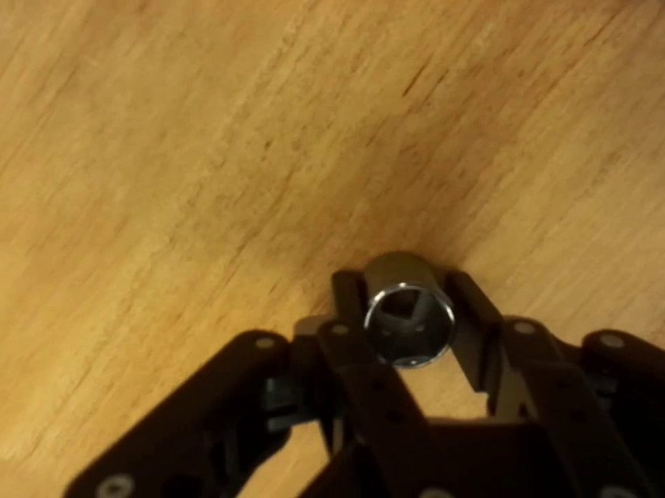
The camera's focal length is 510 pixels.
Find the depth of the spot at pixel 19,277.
6.5 inches.
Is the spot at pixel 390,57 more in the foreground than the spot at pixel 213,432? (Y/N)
N.
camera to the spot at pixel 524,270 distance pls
6.6 inches.
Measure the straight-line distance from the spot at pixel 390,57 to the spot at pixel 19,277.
5.4 inches.
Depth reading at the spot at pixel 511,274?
6.6 inches.
